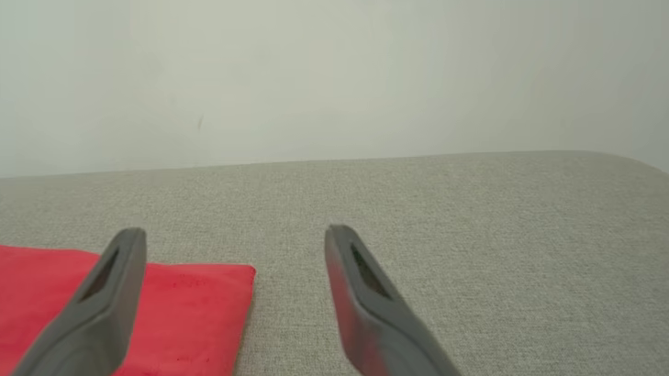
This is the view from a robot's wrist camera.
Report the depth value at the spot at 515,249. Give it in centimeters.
The spot at 515,249 sits about 32.3 cm away.
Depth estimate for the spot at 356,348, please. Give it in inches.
Its depth is about 3.5 in.
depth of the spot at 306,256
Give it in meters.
About 0.307 m from the camera.
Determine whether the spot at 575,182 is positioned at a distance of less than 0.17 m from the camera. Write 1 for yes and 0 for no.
0
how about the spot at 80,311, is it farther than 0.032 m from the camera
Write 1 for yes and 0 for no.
1
